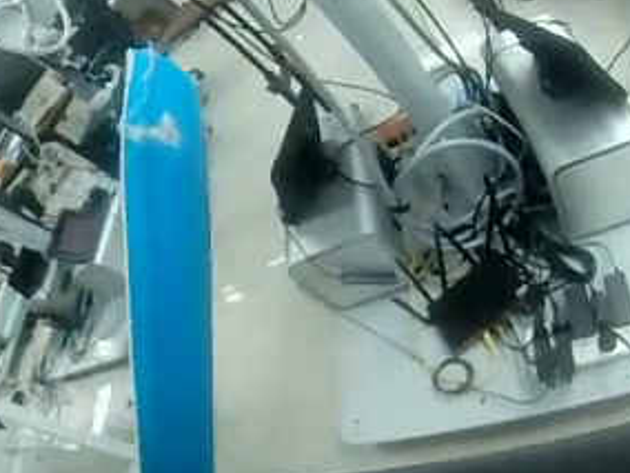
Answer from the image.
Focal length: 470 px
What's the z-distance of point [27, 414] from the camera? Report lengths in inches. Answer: Maybe 40.7 inches.
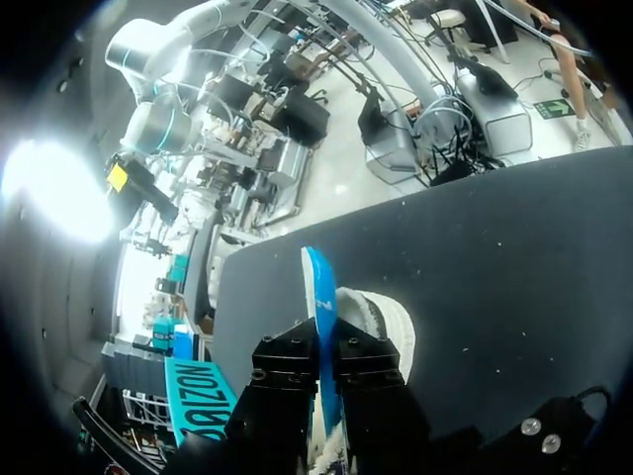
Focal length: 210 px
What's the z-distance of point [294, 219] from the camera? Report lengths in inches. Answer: Maybe 70.2 inches.
